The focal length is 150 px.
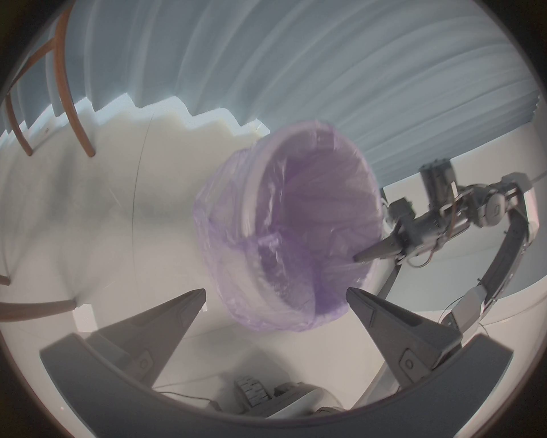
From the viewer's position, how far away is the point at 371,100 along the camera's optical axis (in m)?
0.453

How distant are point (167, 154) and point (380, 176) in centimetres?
169.7

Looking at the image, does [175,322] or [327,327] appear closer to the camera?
[175,322]

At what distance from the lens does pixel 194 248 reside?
15.04 inches

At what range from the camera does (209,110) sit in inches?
18.97

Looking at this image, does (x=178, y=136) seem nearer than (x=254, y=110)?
Yes

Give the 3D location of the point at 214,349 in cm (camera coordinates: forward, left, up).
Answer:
(32.7, 17.3, -38.2)

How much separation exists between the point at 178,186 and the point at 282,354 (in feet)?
2.263

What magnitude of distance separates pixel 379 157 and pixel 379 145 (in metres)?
0.187

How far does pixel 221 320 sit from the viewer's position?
36.9cm

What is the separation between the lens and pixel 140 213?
0.308 metres

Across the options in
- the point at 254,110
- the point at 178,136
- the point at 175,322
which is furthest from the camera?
the point at 254,110

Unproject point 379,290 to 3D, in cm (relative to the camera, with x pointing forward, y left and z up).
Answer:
(103.8, -91.1, -61.3)

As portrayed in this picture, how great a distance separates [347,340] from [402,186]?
1762 mm

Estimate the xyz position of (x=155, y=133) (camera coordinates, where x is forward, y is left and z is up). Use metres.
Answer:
(0.366, 0.397, 0.288)

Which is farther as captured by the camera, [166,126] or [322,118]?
[322,118]

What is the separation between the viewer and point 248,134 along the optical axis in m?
0.616

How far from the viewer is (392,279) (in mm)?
1185

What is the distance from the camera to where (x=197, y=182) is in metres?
0.429

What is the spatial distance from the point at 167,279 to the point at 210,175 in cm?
34.0

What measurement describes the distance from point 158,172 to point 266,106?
517 millimetres

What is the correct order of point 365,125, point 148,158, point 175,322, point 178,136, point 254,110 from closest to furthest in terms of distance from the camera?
point 175,322
point 148,158
point 178,136
point 254,110
point 365,125

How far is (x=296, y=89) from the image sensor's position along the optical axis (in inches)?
18.33
